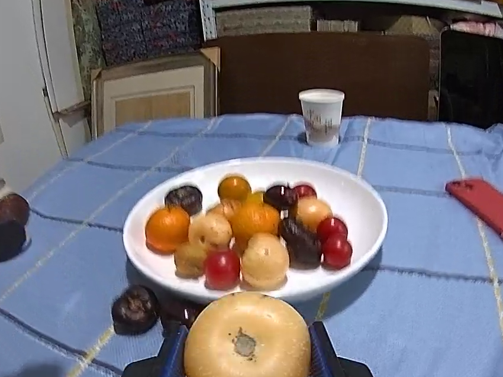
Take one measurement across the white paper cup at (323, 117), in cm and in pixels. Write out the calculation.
Real span ≈ 6.0 cm
Opposite edges: (303, 117), (341, 117)
Span in the image = 341 - 303 = 38 px
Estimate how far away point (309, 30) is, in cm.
123.7
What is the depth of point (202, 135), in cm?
68.3
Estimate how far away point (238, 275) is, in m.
0.294
